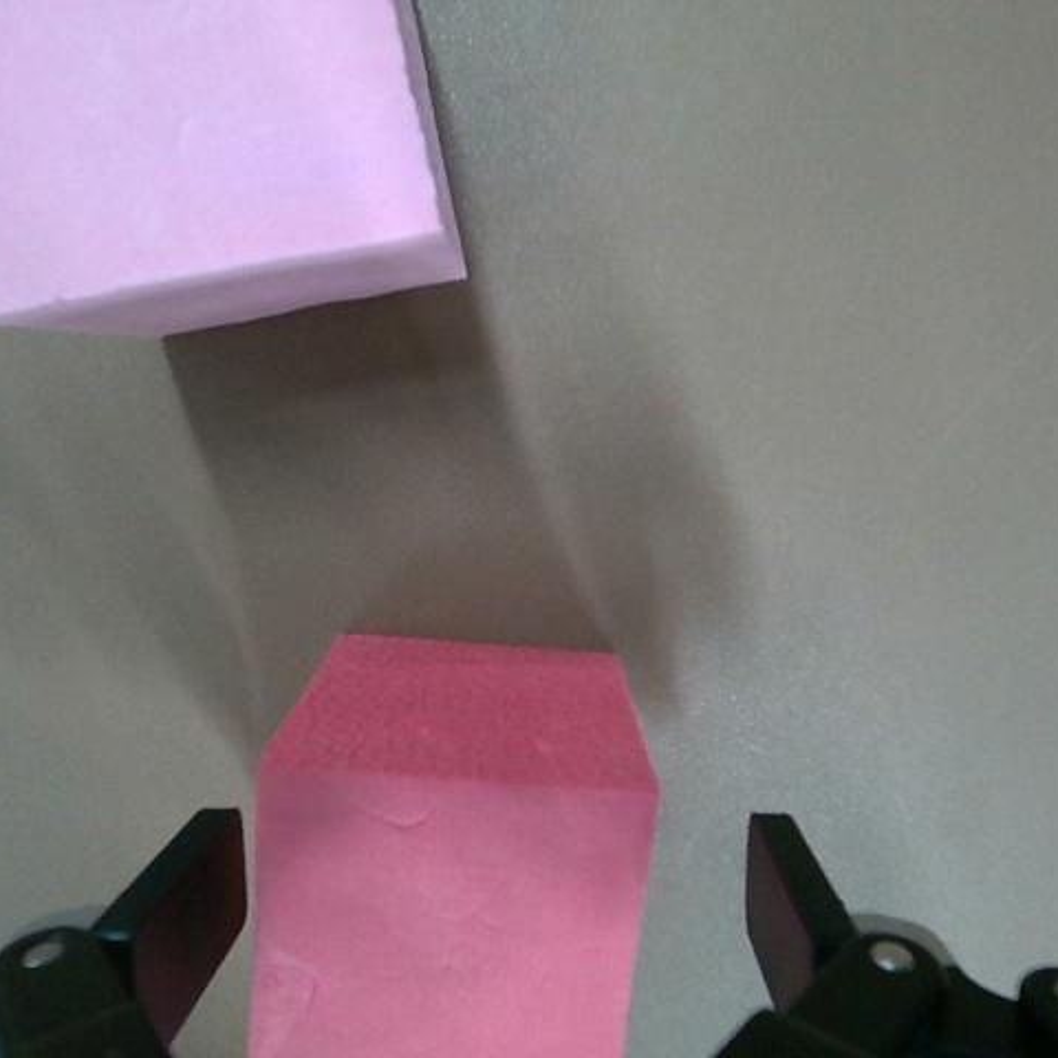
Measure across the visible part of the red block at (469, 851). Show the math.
Real span: about 5.8 cm
Edge pixels: (259, 844), (648, 858)
Span in pixels = sqrt((648 - 259)^2 + (858 - 844)^2) = 389 px
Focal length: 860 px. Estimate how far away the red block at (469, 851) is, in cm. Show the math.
Depth = focal length * real span / span in pixels = 860 * 5.8 / 389 = 12.8 cm
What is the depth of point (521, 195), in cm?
16.5
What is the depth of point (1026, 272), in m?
0.170
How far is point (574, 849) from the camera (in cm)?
12.8
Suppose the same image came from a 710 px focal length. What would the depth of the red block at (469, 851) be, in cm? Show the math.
Depth = focal length * real span / span in pixels = 710 * 5.8 / 389 = 10.6 cm
